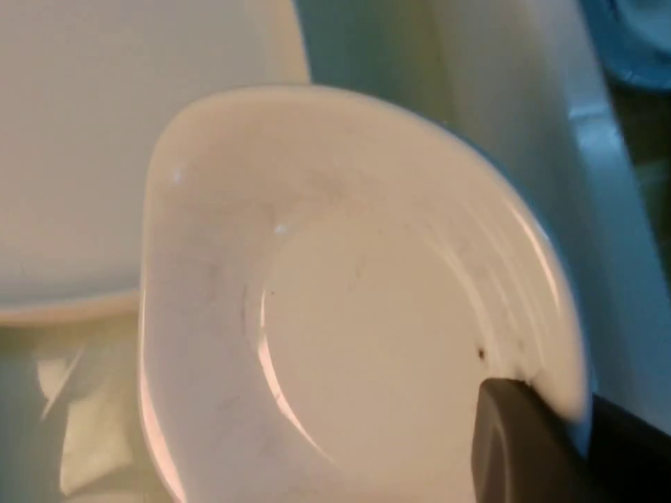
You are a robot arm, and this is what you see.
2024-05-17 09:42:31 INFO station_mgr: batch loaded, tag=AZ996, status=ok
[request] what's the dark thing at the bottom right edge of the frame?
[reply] part of the gripper
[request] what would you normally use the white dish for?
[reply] holding or serving food
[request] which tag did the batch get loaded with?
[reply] AZ996
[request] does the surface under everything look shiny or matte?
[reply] shiny, with light reflections
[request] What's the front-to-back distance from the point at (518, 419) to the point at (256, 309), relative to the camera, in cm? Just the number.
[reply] 7.5
